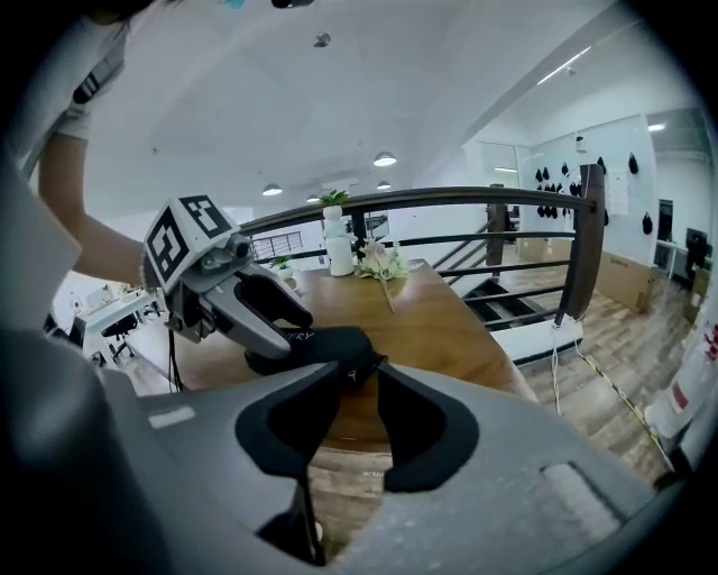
(1) Farther one, point (340,179) or point (379,154)?
Solution: point (340,179)
(2) Farther one, point (463,361) or point (502,201)?
Solution: point (502,201)
(3) Farther one, point (206,298) or point (456,255)?
Solution: point (456,255)
(4) Find the distance between point (323,274) and the camera.
Solution: 617 mm
(5) how far apart point (323,274) and point (340,179)
Solution: 6345 mm
